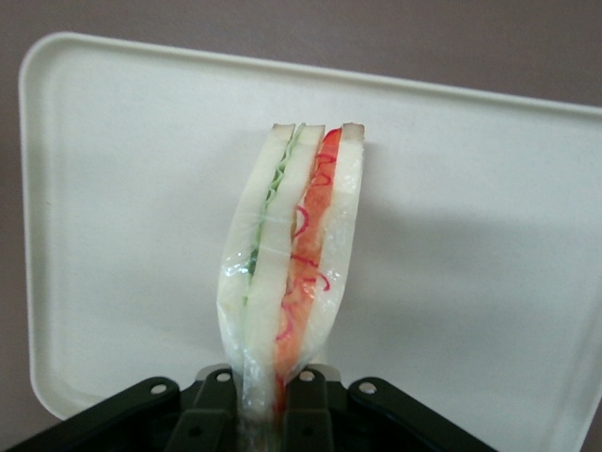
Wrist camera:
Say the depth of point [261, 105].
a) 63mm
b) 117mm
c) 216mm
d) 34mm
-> c
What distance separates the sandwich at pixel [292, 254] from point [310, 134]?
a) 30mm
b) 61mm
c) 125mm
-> b
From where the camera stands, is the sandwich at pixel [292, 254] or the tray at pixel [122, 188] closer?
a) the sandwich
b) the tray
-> a
